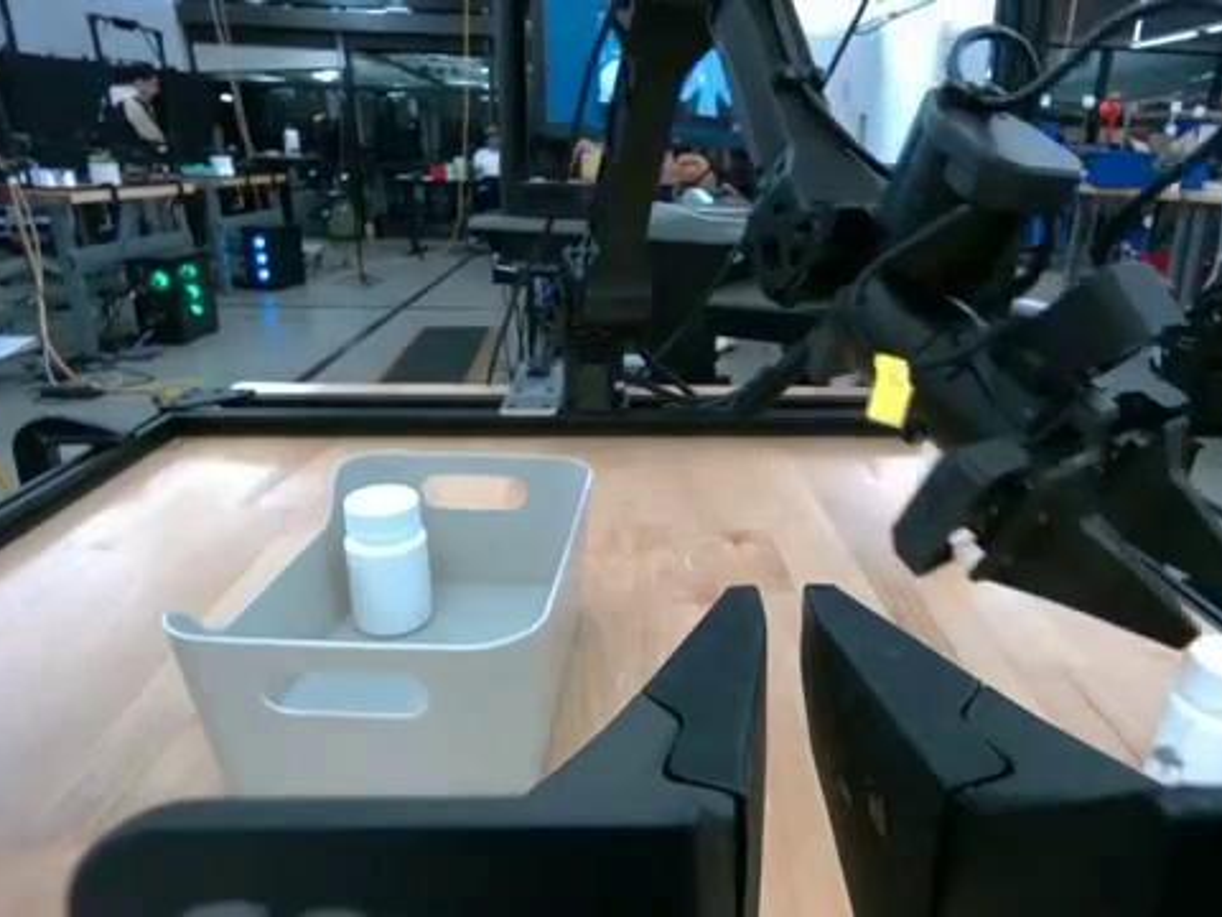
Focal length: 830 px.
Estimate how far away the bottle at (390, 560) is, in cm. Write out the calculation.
Real span ~ 4.2 cm
Endpoints: (346, 565), (429, 556)
Span in pixels = sqrt((429 - 346)**2 + (565 - 556)**2) = 83 px
Depth = focal length * real span / span in pixels = 830 * 4.2 / 83 = 42.0 cm
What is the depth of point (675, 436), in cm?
77.3
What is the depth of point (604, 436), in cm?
76.4
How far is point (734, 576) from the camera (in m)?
0.52
